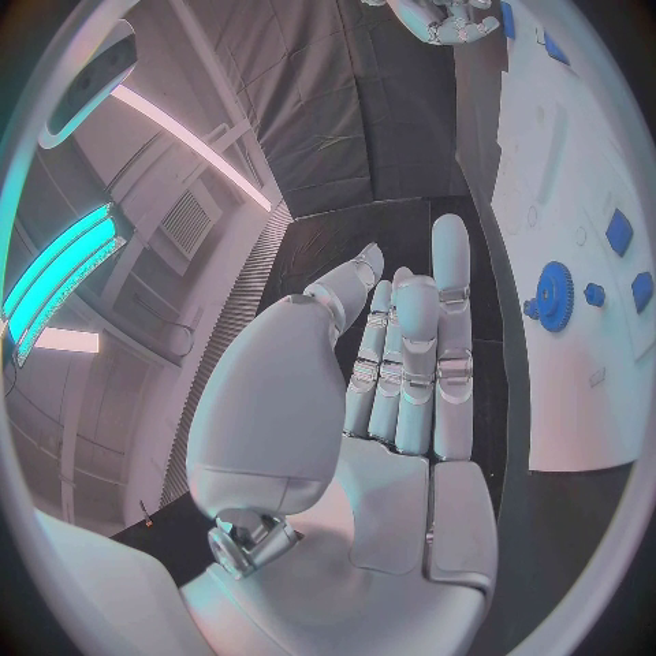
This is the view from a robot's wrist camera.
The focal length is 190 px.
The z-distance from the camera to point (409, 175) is 98.6 centimetres.
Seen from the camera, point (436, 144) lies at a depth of 77.4 centimetres.
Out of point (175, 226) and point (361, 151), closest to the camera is point (361, 151).
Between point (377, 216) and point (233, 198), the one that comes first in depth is point (377, 216).
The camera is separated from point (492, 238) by 27.2 centimetres.
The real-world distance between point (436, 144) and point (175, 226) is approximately 229.6 centimetres.
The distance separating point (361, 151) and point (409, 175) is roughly 33.4 centimetres.
